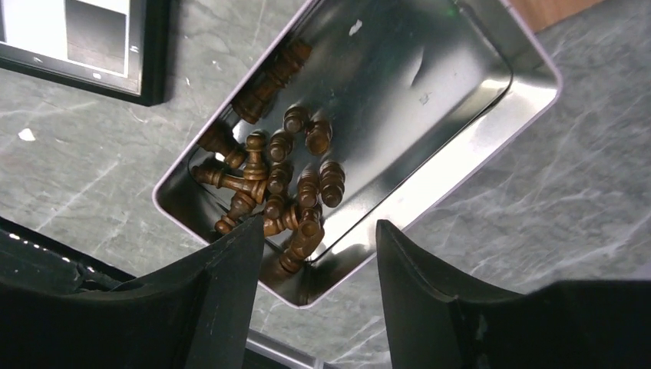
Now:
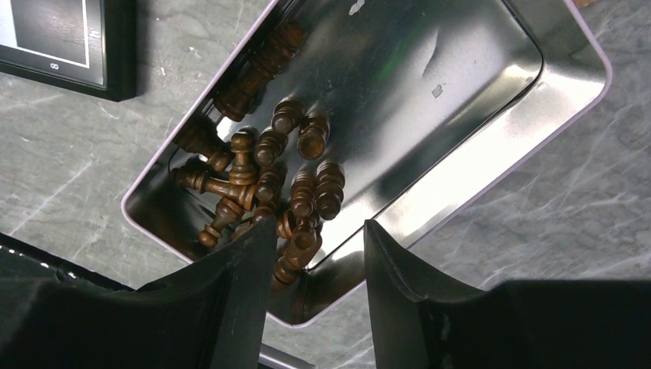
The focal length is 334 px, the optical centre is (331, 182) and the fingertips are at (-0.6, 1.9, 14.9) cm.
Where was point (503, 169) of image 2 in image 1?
[479, 162]
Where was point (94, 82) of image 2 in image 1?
[129, 89]
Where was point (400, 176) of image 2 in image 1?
[393, 174]
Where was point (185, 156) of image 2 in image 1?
[203, 155]
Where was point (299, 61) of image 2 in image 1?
[306, 73]
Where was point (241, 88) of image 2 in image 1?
[257, 95]
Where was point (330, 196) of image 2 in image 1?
[333, 187]
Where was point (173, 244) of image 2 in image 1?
[195, 230]
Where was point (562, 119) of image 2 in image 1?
[524, 121]
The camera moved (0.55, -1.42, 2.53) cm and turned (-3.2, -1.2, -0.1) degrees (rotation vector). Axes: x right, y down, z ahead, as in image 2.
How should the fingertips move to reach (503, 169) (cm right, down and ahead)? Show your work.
In image 1: (479, 162)
Lens distortion: small
With the camera's turn undone = (479, 162) rotated by (3.2, 1.2, 0.1) degrees = (488, 143)
Disparity in y = 143 − 169 = -26 px
Pixels from centre = 143 − 182 = -39 px
Depth = (focal length × move down − pixels from centre × move ahead) / disparity = (334 × (-1.42) − (-39) × 2.53) / (-26) = (-474.28 − (-98.67)) / (-26) = -375.61 / (-26) = 14.4 cm
Right of the camera = (x − centre x) × depth / focal length = (503 − 331) × 14.4 / 334 = 7.4 cm
Down from the camera = (y − centre y) × depth / focal length = (169 − 182) × 14.4 / 334 = -0.6 cm
From the fingertips = (right, down, depth) − fingertips = (7.4, -0.6, 14.4) − (-0.6, 1.9, 14.9) = (8.0, -2.5, -0.5) cm
Would the fingertips close on that exact spot? no
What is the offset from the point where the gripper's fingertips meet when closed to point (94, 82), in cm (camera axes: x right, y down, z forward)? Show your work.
In image 1: (129, 89)
Lens distortion: small
With the camera's turn undone = (129, 89) rotated by (3.2, 1.2, 0.1) degrees = (135, 70)
Disparity in x = 135 − 94 = 41 px
Pixels from centre = 135 − 331 = -196 px
Depth = (focal length × move right − pixels from centre × move ahead) / disparity = (334 × 0.55 − (-196) × 2.53) / 41 = (183.7 − (-495.88)) / 41 = 679.58 / 41 = 16.6 cm
Right of the camera ≈ -12.0 cm
Down from the camera ≈ -5.0 cm
From the fingertips = (right, down, depth) − fingertips = (-12.0, -5.0, 16.6) − (-0.6, 1.9, 14.9) = (-11.4, -6.9, 1.7) cm
Would the fingertips close on that exact spot? no
